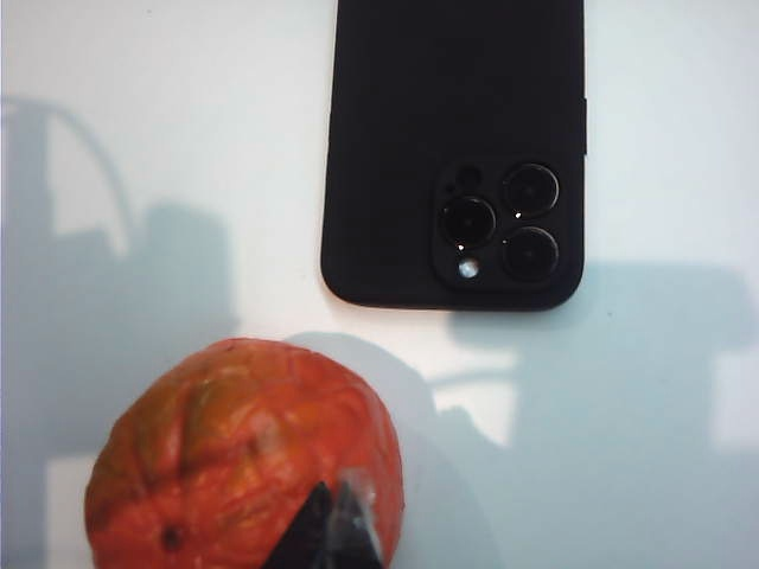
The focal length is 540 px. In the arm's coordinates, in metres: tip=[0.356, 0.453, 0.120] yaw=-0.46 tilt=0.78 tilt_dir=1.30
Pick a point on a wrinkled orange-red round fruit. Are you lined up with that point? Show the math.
Wrinkled orange-red round fruit: pixel (211, 462)
Going straight down, the gripper lands at: (363, 475)
Offset right in the image ≈ -0.026 m
Offset up in the image ≈ 0.004 m
Image right, in the arm's axes = (cos(yaw), sin(yaw)) = (cos(-0.46), sin(-0.46)) = (0.896, -0.444)
Image up, in the arm's axes = (-sin(yaw), cos(yaw)) = (0.444, 0.896)
Move = offset right * image right + offset up * image up = -0.026 * (0.896, -0.444) + 0.004 * (0.444, 0.896) = (-0.022, 0.015) m
New position = tip + move = (0.356, 0.453) + (-0.022, 0.015) = (0.334, 0.468) m
Length of the move = sqrt((-0.022)^2 + 0.015^2) = 0.027 m
Lined up (within 0.02 m)? 0.027 >= 0.02, so no
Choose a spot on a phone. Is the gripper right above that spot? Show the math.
Phone: pixel (457, 157)
Going straight down, the gripper lands at: (363, 475)
Offset right in the image ≈ 0.018 m
Offset up in the image ≈ 0.089 m
Image right, in the arm's axes = (cos(yaw), sin(yaw)) = (cos(-0.46), sin(-0.46)) = (0.896, -0.444)
Image up, in the arm's axes = (-sin(yaw), cos(yaw)) = (0.444, 0.896)
Move = offset right * image right + offset up * image up = 0.018 * (0.896, -0.444) + 0.089 * (0.444, 0.896) = (0.056, 0.072) m
New position = tip + move = (0.356, 0.453) + (0.056, 0.072) = (0.412, 0.525) m
Length of the move = sqrt(0.056^2 + 0.072^2) = 0.091 m
Lined up (within 0.02 m)? 0.091 >= 0.02, so no
